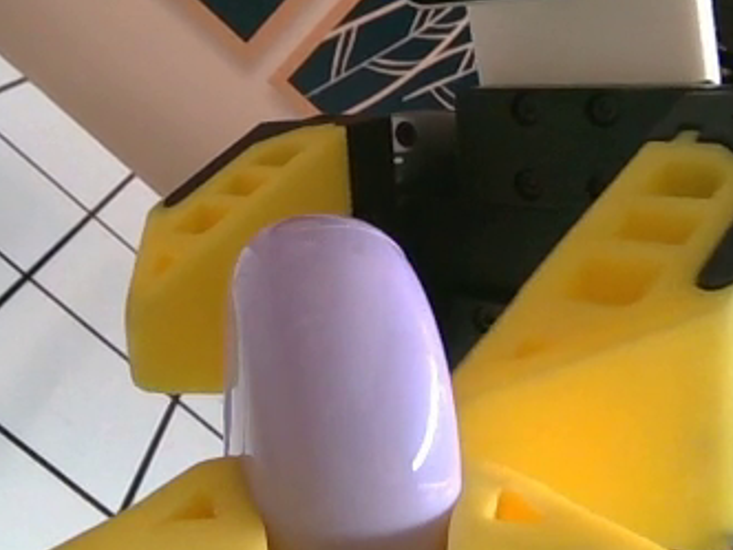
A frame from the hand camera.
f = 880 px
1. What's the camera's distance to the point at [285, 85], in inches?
The camera is 26.4 in from the point at [285, 85].
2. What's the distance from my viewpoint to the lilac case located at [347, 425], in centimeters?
Its depth is about 7.8 cm.
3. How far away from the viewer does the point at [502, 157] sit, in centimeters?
The point at [502, 157] sits about 18.1 cm away.
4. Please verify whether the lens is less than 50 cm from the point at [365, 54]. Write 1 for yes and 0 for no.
0
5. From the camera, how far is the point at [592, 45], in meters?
About 0.172 m from the camera.
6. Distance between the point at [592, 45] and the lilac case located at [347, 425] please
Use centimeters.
Approximately 12.0 cm.
